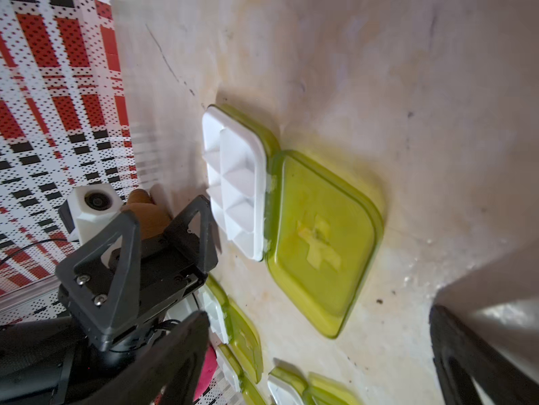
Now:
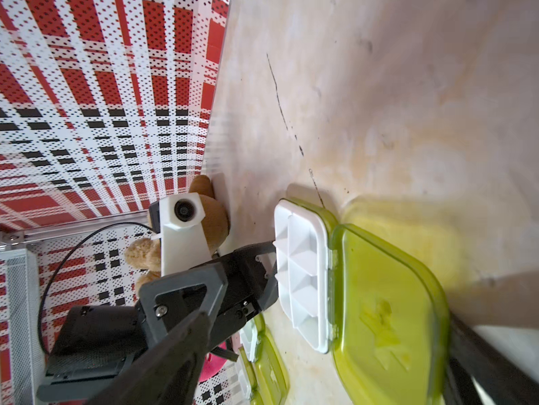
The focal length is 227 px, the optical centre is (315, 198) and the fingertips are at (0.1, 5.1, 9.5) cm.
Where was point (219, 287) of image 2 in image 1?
[133, 228]
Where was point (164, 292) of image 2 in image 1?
[82, 260]
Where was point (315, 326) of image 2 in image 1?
[251, 240]
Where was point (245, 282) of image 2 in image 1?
[181, 254]
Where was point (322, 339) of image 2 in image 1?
[257, 251]
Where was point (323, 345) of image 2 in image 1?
[257, 255]
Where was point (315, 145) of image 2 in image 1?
[199, 78]
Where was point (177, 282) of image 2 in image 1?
[92, 245]
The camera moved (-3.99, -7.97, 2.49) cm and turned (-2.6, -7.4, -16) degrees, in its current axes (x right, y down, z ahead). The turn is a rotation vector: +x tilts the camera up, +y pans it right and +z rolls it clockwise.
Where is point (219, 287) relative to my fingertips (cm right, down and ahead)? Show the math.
Same point in image 1: (133, 228)
Lens distortion: small
With the camera's turn undone = (133, 228) rotated by (2.6, 7.4, 16) degrees = (177, 173)
Shift in y = 173 - 287 = -114 px
Pixels from centre = 173 - 198 = -25 px
Depth = (focal length * move down - pixels from centre * move ahead) / shift = (227 * (-7.97) - (-25) * 2.49) / (-114) = (-1809.19 - (-62.25)) / (-114) = -1746.94 / (-114) = 15.3 cm
Right of the camera ≈ -6.5 cm
Down from the camera ≈ 5.6 cm
Offset = (right, down, depth) - fingertips = (-6.5, 5.6, 15.3) - (0.1, 5.1, 9.5) = (-6.6, 0.5, 5.8) cm
Would closing now pinch that exact spot? no
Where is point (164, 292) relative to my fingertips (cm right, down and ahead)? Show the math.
Same point in image 1: (82, 260)
Lens distortion: small
With the camera's turn undone = (82, 260) rotated by (2.6, 7.4, 16) degrees = (131, 188)
Shift in y = 188 - 292 = -104 px
Pixels from centre = 188 - 198 = -10 px
Depth = (focal length * move down - pixels from centre * move ahead) / shift = (227 * (-7.97) - (-10) * 2.49) / (-104) = (-1809.19 - (-24.9)) / (-104) = -1784.29 / (-104) = 17.2 cm
Right of the camera ≈ -11.5 cm
Down from the camera ≈ 6.6 cm
Offset = (right, down, depth) - fingertips = (-11.5, 6.6, 17.2) - (0.1, 5.1, 9.5) = (-11.6, 1.5, 7.7) cm
Would closing now pinch that exact spot? no
